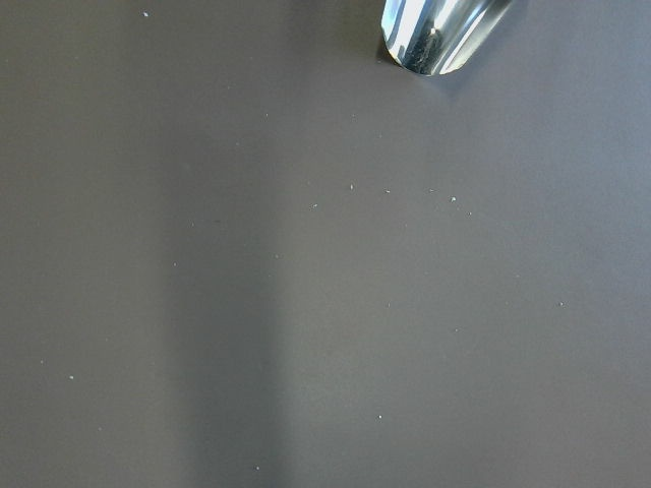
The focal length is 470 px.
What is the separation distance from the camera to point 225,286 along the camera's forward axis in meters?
0.387

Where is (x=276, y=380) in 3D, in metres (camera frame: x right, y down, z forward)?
(-0.042, 0.116, 0.394)

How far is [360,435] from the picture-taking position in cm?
39.7

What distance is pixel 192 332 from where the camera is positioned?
0.391 metres

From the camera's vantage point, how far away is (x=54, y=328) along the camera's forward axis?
15.47 inches

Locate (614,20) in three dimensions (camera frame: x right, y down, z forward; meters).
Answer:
(0.220, -0.169, 0.356)

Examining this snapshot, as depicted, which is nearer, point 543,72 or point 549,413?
point 543,72

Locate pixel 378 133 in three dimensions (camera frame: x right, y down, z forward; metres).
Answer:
(0.041, -0.086, 0.370)

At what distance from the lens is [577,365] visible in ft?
1.269

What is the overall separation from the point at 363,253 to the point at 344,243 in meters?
0.018

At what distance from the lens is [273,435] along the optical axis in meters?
0.399

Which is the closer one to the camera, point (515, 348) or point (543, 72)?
point (543, 72)

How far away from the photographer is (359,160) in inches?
14.68

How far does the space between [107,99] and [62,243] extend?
0.123 m

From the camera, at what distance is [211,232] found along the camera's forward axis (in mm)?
382

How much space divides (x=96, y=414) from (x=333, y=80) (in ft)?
1.118

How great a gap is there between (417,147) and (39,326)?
34.5cm

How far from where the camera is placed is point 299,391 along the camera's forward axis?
1.294 ft

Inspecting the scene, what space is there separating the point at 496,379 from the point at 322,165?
227 millimetres

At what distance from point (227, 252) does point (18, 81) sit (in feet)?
0.700
